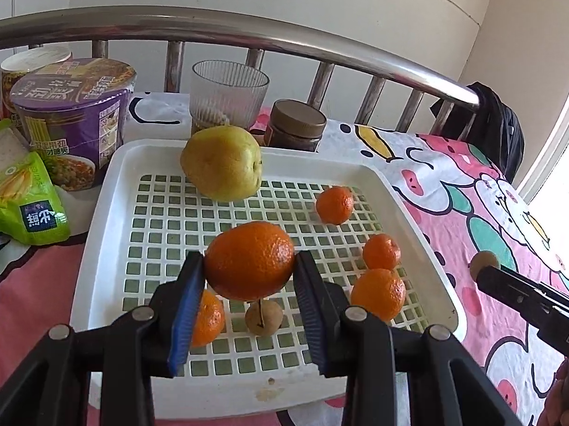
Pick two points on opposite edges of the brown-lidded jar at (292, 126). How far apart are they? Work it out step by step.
True size: about 6.7 cm
Opposite edges: (269, 120), (322, 134)
Size in the image = sqrt((322 - 269)^2 + (134 - 120)^2) = 55 px
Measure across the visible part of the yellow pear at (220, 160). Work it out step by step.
True size: about 6.7 cm
Opposite edges: (214, 126), (229, 201)
Size in the image = sqrt((229 - 214)^2 + (201 - 126)^2) = 76 px
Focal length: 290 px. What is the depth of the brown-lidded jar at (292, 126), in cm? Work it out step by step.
Distance = focal length * true size / size in the image = 290 * 6.7 / 55 = 35.3 cm
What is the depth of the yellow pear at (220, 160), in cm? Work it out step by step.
Distance = focal length * true size / size in the image = 290 * 6.7 / 76 = 25.6 cm
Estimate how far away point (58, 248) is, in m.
0.199
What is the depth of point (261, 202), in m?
0.292
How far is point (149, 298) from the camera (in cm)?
18.9
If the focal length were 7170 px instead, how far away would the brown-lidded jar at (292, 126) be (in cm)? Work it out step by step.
Distance = focal length * true size / size in the image = 7170 * 6.7 / 55 = 873.4 cm
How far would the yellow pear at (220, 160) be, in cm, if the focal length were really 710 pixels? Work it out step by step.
Distance = focal length * true size / size in the image = 710 * 6.7 / 76 = 62.6 cm
